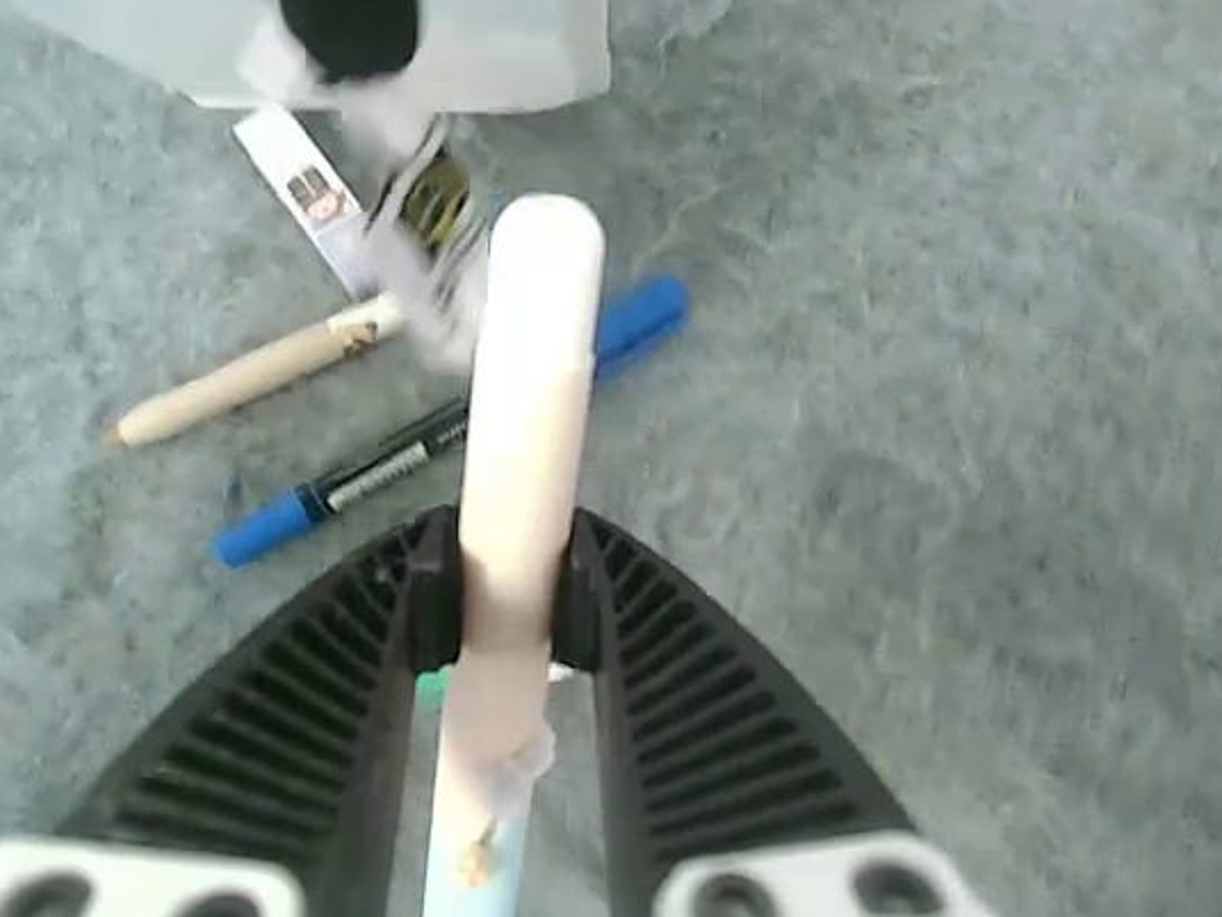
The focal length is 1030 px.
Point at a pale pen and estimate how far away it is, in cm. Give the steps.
Pixel: (527, 343)
Opposite edges: (460, 556), (558, 566)
Size in the image = √((558 - 460)² + (566 - 556)²) = 99 px
Actual size ≈ 1.2 cm
Distance from the camera = focal length × actual size / size in the image = 1030 × 1.2 / 99 = 12.5 cm
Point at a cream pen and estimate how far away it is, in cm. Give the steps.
Pixel: (516, 400)
Opposite edges: (458, 532), (565, 543)
Size in the image = √((565 - 458)² + (543 - 532)²) = 108 px
Actual size ≈ 1.4 cm
Distance from the camera = focal length × actual size / size in the image = 1030 × 1.4 / 108 = 13.4 cm
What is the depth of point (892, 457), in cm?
27.7
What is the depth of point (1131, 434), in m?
0.28
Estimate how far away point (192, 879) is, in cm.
7.7
